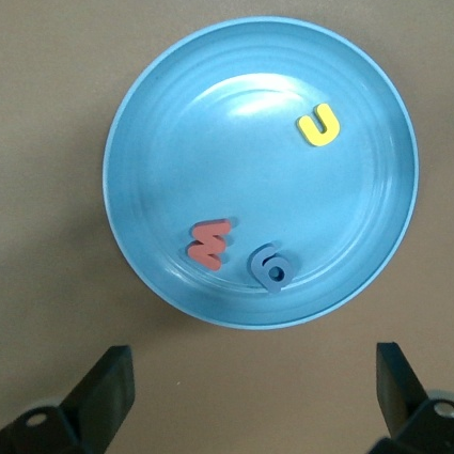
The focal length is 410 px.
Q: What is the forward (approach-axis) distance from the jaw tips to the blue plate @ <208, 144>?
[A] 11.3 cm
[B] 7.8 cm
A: A
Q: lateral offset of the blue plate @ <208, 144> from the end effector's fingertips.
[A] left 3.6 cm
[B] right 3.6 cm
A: A
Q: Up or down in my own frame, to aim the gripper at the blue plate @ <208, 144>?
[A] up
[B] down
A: A
